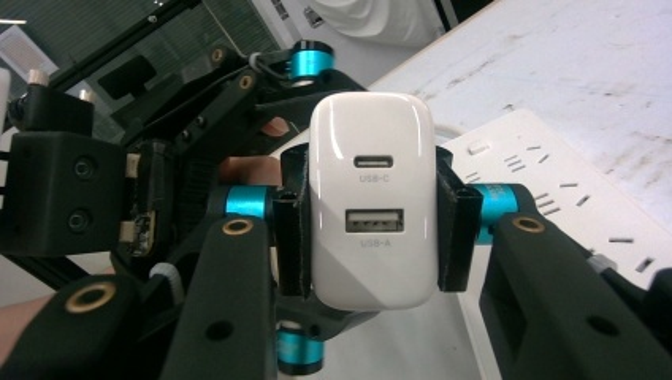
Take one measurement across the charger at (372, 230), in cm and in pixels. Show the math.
Real size ≈ 6.0 cm
Edges: (372, 92), (372, 311)
Size in the image = 311 - 92 = 219 px
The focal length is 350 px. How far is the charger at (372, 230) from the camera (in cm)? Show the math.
Distance = focal length · real size / size in the image = 350 · 6.0 / 219 = 9.6 cm
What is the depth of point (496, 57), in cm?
41.5
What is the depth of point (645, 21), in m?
0.31
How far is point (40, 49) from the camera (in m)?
1.65
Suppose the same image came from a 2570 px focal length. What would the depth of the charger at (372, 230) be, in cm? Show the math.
Distance = focal length · real size / size in the image = 2570 · 6.0 / 219 = 70.4 cm
